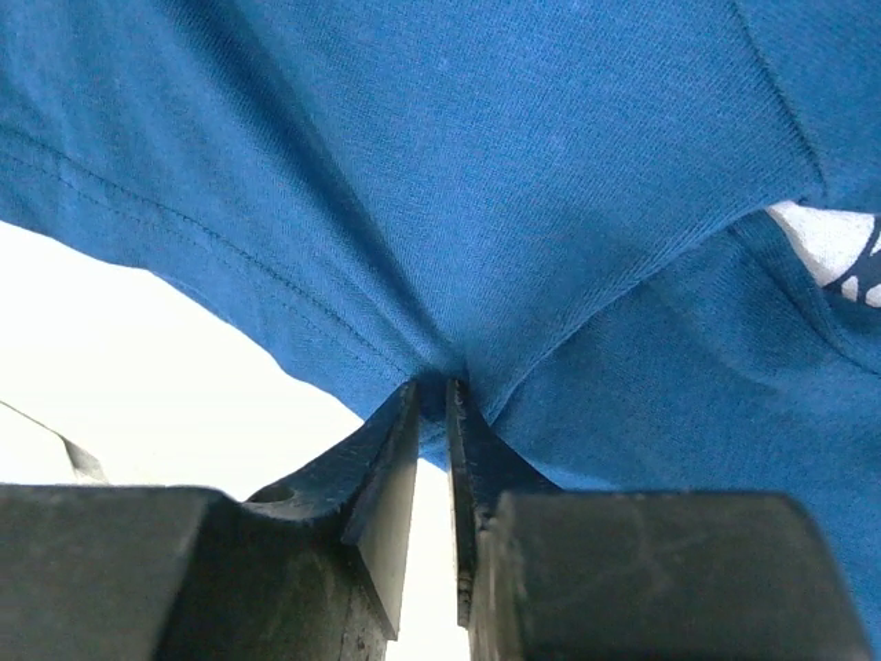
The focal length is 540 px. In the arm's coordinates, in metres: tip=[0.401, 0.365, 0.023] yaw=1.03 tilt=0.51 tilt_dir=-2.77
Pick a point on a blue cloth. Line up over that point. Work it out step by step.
Blue cloth: at (510, 196)
Going straight down, the gripper lands at: (432, 394)
Error right in the picture ≈ 0.017 m
Error up in the picture ≈ 0.057 m
Picture right, in the arm's axes = (cos(yaw), sin(yaw)) = (cos(1.03), sin(1.03)) = (0.515, 0.857)
Picture up, in the arm's axes = (-sin(yaw), cos(yaw)) = (-0.857, 0.515)
Move = error right × picture right + error up × picture up = 0.017 × (0.515, 0.857) + 0.057 × (-0.857, 0.515) = (-0.040, 0.044) m
Goal = tip + move = (0.401, 0.365) + (-0.040, 0.044) = (0.361, 0.409) m
Distance to move = √((-0.040)² + 0.044²) = 0.059 m
Lined up before moving (within 0.02 m)? 0.059 ≥ 0.02, so no
